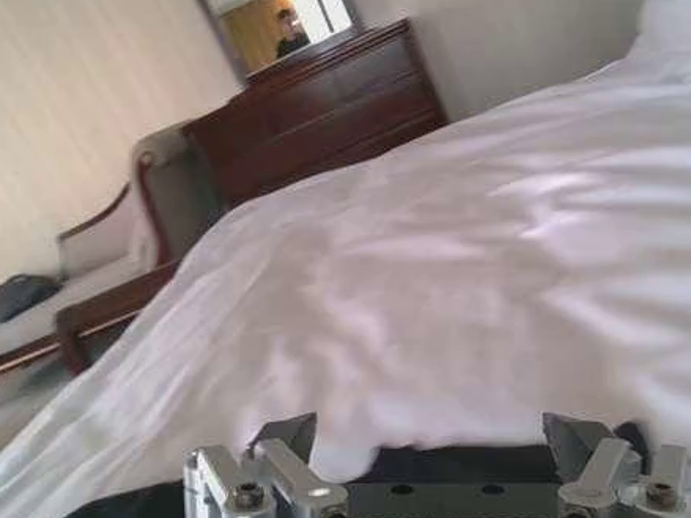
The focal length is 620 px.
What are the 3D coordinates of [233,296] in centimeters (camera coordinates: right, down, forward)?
(-14.6, 5.1, 83.4)

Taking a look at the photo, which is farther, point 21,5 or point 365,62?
point 21,5

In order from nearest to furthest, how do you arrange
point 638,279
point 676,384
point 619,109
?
point 676,384 → point 638,279 → point 619,109

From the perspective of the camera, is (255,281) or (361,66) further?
(361,66)

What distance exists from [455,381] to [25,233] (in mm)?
3928

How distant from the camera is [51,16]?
11.039 ft

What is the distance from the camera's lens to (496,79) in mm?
3180

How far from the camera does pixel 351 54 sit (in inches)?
109.16

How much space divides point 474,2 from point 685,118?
2.668 m

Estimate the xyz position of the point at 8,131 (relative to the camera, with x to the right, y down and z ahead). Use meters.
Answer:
(-1.853, -0.701, 3.616)

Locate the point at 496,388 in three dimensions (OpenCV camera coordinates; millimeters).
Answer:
(101, 86, 400)

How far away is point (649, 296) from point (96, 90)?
3.551 m

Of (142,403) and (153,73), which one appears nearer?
(142,403)

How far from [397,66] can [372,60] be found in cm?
11.4

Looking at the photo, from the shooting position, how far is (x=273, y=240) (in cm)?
104.6

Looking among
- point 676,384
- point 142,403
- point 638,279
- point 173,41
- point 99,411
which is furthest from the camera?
point 173,41

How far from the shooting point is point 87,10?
10.927 ft

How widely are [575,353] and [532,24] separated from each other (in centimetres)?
304.0

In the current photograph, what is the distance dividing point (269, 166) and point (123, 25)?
3.722 ft

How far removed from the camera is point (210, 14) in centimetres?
318.9

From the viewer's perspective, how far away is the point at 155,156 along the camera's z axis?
2.790m

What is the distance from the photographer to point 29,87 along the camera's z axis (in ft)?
11.527

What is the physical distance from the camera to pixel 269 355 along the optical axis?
628 millimetres
